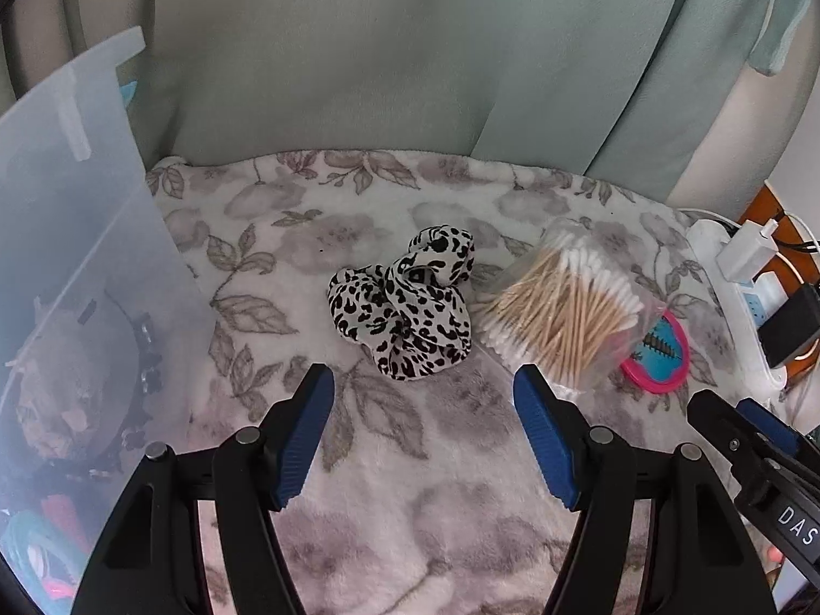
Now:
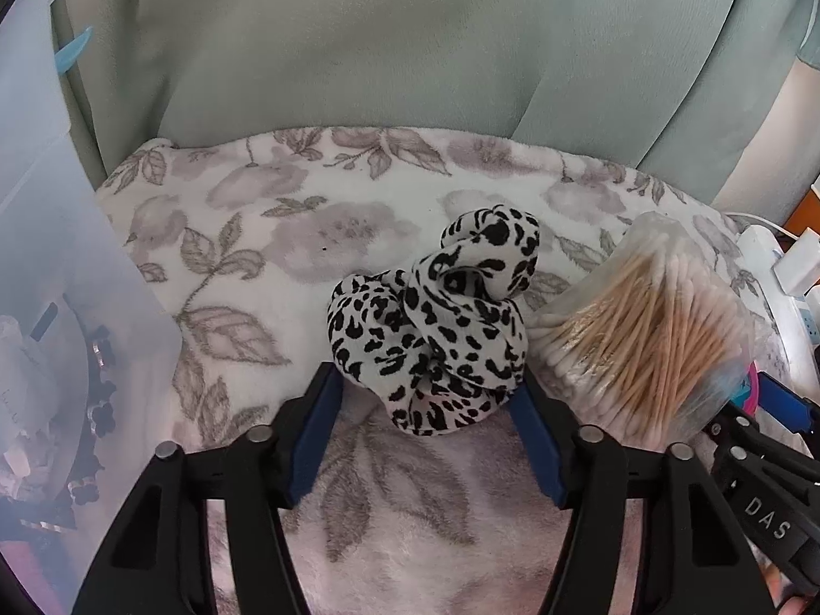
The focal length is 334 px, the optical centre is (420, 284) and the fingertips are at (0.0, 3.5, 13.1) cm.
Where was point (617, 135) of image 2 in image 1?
[562, 149]
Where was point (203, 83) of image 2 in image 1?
[214, 112]
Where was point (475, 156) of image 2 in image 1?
[440, 172]
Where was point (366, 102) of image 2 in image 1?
[351, 127]
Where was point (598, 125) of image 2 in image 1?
[543, 141]
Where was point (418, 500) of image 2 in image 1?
[387, 424]
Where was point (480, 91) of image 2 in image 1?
[443, 119]
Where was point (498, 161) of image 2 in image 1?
[459, 176]
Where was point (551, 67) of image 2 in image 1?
[500, 98]
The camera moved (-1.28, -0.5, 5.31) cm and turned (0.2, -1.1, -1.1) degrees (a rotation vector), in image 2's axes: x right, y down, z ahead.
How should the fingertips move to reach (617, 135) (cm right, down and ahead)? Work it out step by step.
Same point in image 1: (562, 149)
Lens distortion: too large to triangulate
Depth ≈ 18.6 cm
Right of the camera ≈ 13.7 cm
Down from the camera ≈ -10.3 cm
Offset = (right, down, depth) - fingertips = (13.7, -10.3, 18.6) - (0.0, 3.5, 13.1) = (13.7, -13.8, 5.5) cm
Between the fingers? no
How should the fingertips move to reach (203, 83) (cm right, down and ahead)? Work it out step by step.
Same point in image 1: (214, 112)
Lens distortion: too large to triangulate
Depth ≈ 16.8 cm
Right of the camera ≈ -15.6 cm
Down from the camera ≈ -14.4 cm
Offset = (right, down, depth) - fingertips = (-15.6, -14.4, 16.8) - (0.0, 3.5, 13.1) = (-15.6, -17.9, 3.7) cm
Between the fingers? no
